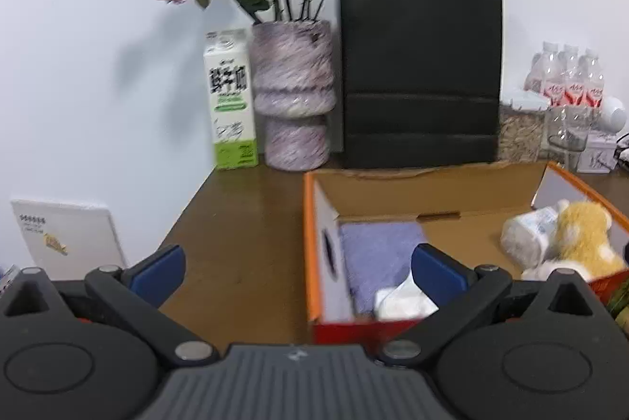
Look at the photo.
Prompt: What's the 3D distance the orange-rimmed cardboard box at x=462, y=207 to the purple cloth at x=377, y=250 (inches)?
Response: 5.7 in

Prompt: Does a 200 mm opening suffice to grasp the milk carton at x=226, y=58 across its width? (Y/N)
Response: Y

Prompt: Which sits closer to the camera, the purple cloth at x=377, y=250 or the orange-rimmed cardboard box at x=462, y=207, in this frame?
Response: the purple cloth

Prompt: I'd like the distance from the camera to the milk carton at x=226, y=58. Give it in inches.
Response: 21.7 in

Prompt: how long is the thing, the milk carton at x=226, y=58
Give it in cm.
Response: 23.5 cm

